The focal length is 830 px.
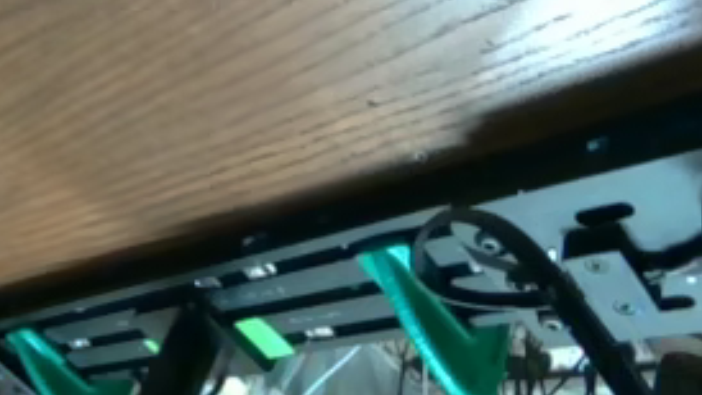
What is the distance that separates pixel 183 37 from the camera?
10.93 inches

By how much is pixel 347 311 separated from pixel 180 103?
0.357ft

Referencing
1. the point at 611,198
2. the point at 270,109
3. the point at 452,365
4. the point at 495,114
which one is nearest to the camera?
the point at 611,198

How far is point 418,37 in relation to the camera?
10.05 inches

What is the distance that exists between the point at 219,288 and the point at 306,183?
70 mm

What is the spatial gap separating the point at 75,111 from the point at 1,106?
3.8cm

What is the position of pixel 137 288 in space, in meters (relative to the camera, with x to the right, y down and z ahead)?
(-0.097, 0.041, 0.370)

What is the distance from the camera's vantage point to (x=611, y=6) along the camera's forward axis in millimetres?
233

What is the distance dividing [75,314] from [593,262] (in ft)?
0.82

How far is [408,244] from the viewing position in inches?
11.63

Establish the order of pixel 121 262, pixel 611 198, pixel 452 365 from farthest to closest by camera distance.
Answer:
pixel 121 262 > pixel 452 365 > pixel 611 198

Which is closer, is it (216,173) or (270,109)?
(270,109)

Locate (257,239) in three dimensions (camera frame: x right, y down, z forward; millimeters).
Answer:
(-39, 17, 337)

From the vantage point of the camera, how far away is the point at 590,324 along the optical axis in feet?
0.90

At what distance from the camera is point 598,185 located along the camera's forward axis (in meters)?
0.25

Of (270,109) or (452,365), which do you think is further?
(452,365)

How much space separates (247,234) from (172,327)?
63 mm

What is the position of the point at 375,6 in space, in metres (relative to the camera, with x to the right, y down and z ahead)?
(0.007, -0.057, 0.251)

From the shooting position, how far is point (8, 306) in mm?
441

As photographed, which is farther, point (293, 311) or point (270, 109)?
point (293, 311)

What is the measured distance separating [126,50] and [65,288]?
6.88 inches

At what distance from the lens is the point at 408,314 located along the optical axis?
0.31 metres

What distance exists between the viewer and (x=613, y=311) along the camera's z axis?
0.936ft
